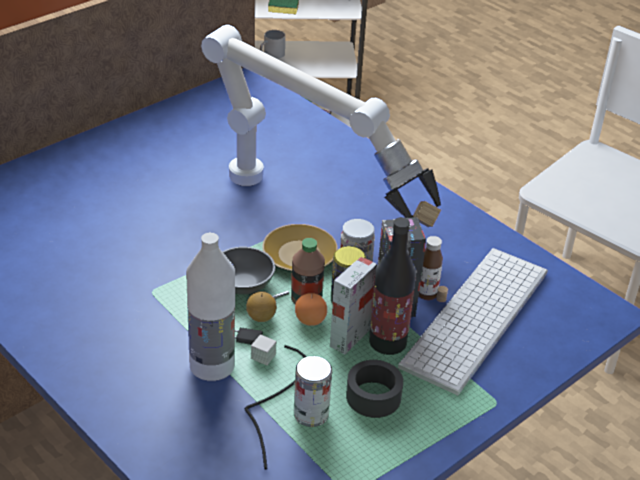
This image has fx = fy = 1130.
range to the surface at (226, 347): 2.10 metres
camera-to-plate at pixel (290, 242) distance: 2.47 metres
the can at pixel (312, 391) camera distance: 1.99 metres
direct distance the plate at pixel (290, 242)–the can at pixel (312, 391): 0.54 metres
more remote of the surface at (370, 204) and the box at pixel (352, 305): the surface at (370, 204)
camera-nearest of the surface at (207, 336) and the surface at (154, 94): the surface at (207, 336)
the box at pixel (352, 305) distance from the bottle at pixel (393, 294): 0.08 metres
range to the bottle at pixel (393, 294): 2.11 metres
